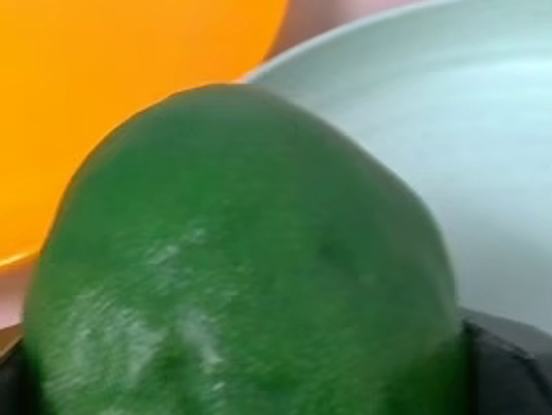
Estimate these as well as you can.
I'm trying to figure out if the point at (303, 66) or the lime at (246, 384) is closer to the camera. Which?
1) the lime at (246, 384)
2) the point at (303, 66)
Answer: 1)
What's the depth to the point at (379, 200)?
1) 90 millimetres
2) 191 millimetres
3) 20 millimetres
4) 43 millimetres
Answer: 1)
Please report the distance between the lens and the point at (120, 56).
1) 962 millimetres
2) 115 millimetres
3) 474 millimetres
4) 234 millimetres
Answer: 4)
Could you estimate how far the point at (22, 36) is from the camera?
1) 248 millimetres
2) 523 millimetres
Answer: 1)
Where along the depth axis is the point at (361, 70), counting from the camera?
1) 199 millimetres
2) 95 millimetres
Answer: 1)
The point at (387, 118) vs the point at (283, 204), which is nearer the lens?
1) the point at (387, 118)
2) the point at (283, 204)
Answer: 2)
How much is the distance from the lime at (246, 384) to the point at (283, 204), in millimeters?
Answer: 20 millimetres
